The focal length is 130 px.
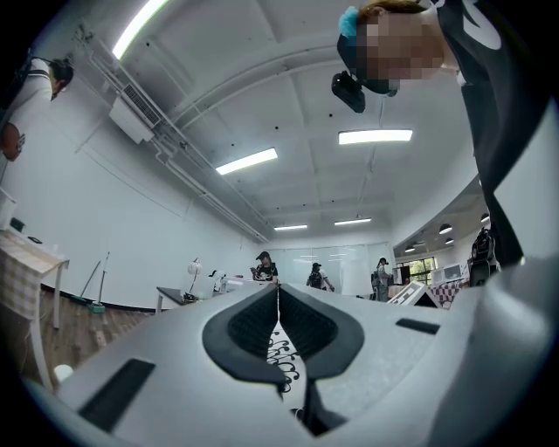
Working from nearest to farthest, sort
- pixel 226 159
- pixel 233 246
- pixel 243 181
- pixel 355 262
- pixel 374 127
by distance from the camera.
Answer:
1. pixel 355 262
2. pixel 374 127
3. pixel 226 159
4. pixel 243 181
5. pixel 233 246

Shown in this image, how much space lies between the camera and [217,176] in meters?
3.36

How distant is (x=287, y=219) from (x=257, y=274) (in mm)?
3734

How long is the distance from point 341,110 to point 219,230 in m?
4.23

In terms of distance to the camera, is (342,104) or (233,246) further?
(233,246)

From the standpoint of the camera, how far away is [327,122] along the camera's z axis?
2085mm

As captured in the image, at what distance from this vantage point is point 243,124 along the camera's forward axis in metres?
2.20

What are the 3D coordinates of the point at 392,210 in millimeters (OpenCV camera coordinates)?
(4344, -338, 4034)

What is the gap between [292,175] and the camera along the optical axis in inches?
137.06

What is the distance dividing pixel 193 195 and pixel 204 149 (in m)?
1.18

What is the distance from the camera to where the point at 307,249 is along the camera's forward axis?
5167 millimetres

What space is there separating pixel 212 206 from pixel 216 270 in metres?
1.81

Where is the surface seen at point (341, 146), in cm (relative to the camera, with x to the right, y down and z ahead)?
(140.5, -163.5, 252.7)

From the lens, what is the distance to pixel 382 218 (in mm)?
4557

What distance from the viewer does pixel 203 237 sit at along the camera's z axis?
324.5 centimetres

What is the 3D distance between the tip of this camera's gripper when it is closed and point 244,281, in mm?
1666

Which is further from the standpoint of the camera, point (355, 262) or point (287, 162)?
point (287, 162)

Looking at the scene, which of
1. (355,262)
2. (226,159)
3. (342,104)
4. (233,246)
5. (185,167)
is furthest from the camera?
(233,246)

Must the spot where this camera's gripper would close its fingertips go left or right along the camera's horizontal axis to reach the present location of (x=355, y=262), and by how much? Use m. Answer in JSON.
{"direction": "right", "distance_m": 0.378}

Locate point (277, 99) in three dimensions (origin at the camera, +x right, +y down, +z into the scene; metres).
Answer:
(-0.006, -2.044, 1.775)

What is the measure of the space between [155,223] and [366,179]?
5.36 meters

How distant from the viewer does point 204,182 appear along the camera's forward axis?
3143 mm

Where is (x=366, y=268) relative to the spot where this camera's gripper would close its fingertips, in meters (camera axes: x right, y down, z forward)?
(0.435, 0.191, 0.452)

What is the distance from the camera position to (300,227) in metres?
4.48

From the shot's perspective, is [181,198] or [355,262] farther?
[181,198]

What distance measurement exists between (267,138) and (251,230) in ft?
10.23

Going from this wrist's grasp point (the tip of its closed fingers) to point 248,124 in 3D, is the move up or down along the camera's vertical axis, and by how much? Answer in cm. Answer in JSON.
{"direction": "up", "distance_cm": 192.4}
